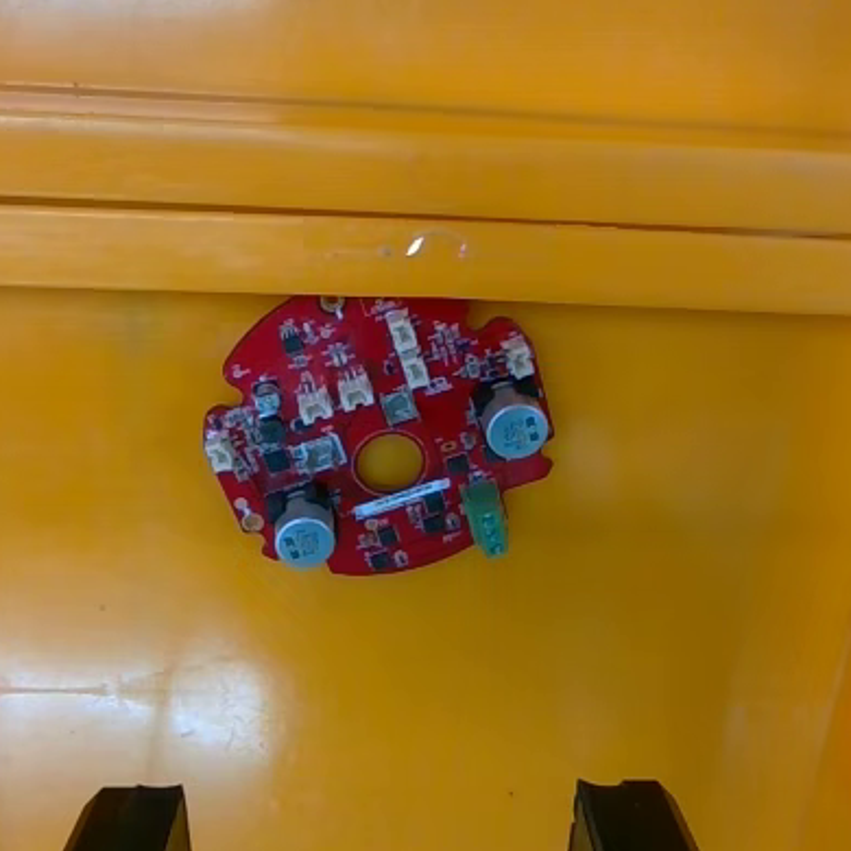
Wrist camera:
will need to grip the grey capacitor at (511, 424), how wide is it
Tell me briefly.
Maybe 1.8 cm.

